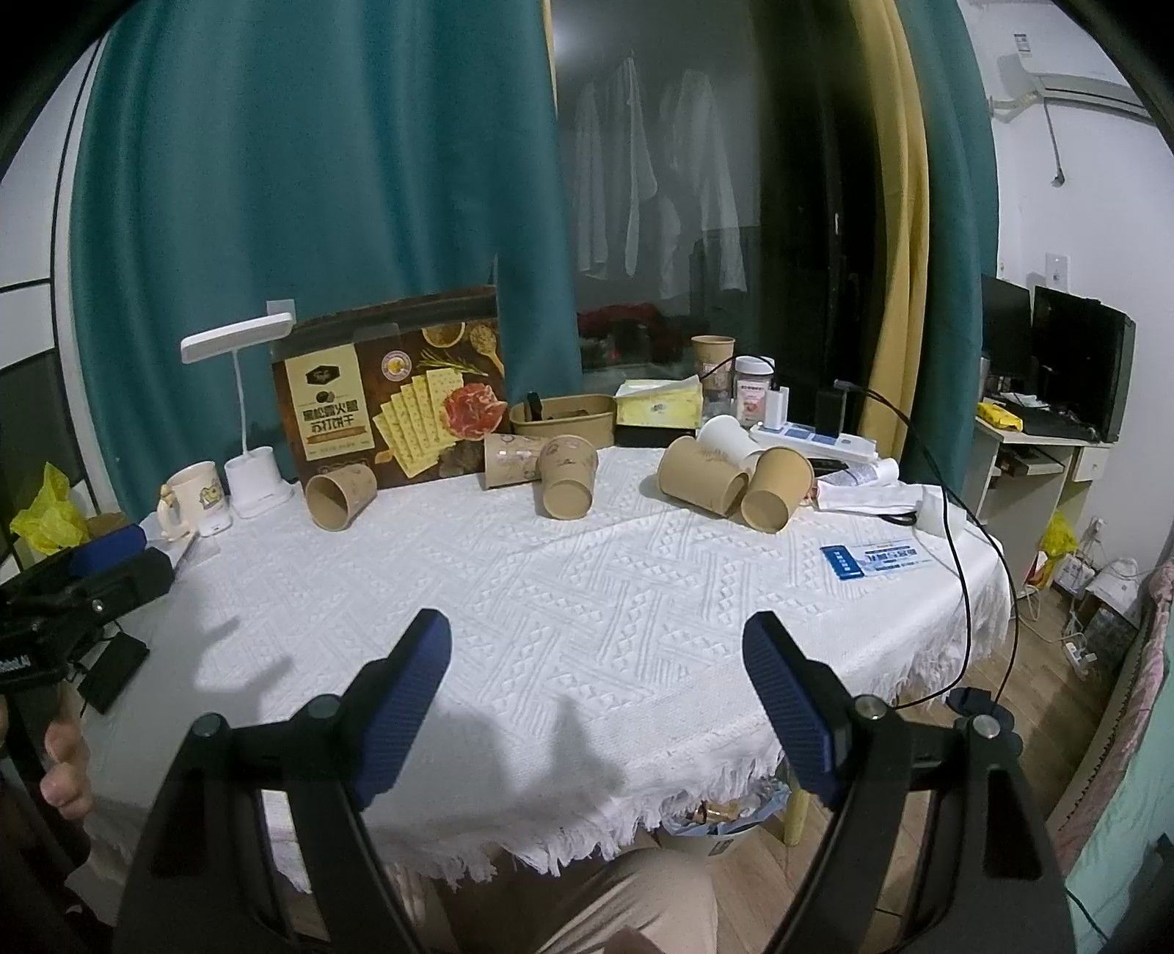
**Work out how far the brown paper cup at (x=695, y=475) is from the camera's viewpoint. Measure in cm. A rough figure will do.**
48 cm

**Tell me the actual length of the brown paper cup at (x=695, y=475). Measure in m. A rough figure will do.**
0.09 m

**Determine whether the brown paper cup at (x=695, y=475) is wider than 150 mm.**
no

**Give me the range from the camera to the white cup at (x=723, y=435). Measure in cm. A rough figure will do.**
54 cm

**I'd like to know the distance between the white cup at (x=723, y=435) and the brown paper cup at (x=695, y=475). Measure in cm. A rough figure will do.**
10 cm

